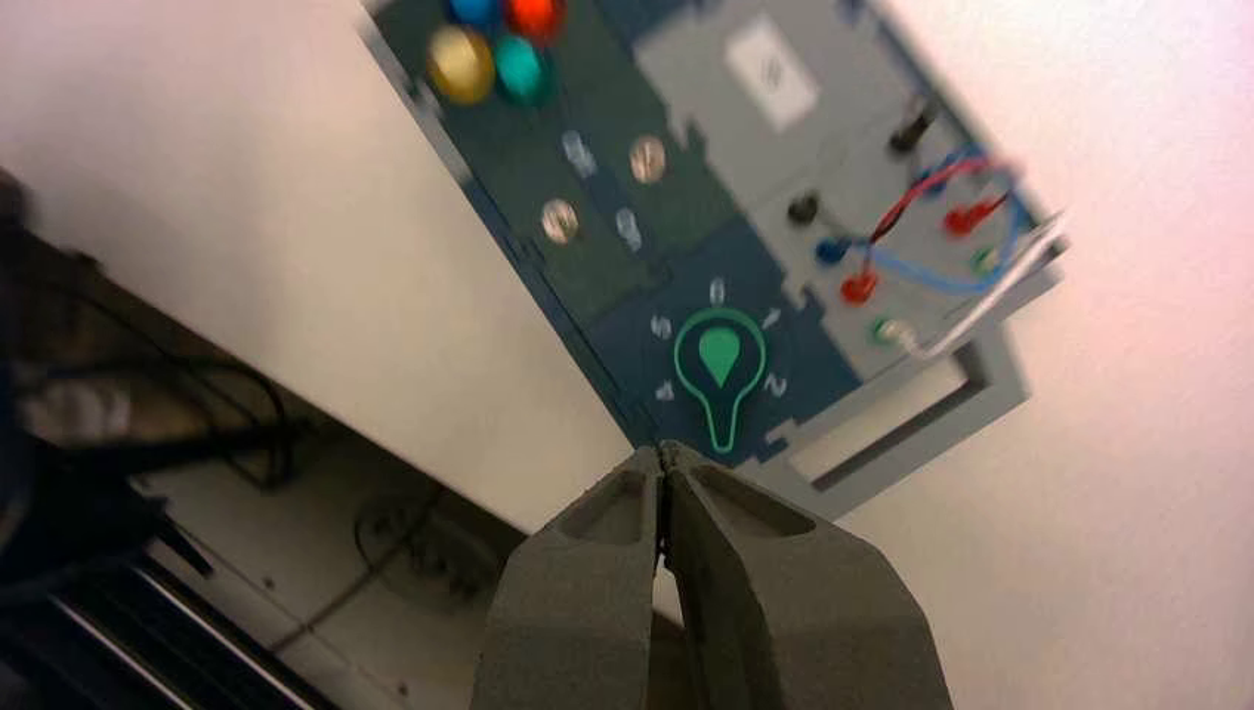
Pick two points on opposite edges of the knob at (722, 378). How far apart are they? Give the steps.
True size ~ 3.9 cm
Endpoints: (673, 359), (753, 391)
Apparent size = sqrt((753 - 673)**2 + (391 - 359)**2) = 86 px
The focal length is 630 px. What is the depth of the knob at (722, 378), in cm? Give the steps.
Depth = focal length * true size / apparent size = 630 * 3.9 / 86 = 28.6 cm
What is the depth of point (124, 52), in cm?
44.9
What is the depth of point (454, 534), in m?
0.742
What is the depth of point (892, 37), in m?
0.295
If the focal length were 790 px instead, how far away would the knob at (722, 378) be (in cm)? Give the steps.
Depth = focal length * true size / apparent size = 790 * 3.9 / 86 = 35.8 cm
